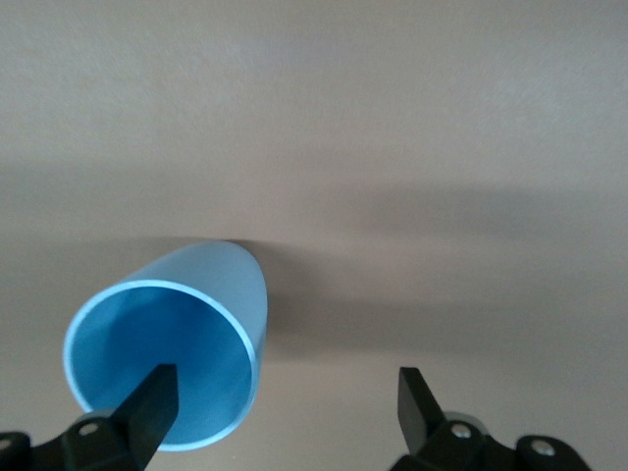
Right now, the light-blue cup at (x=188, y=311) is 109mm from the gripper tips.
